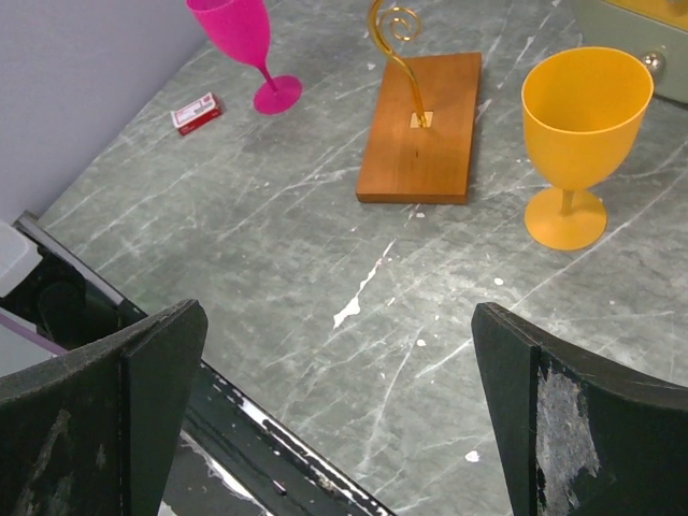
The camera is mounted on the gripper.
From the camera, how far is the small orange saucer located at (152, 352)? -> not found
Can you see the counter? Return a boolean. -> true
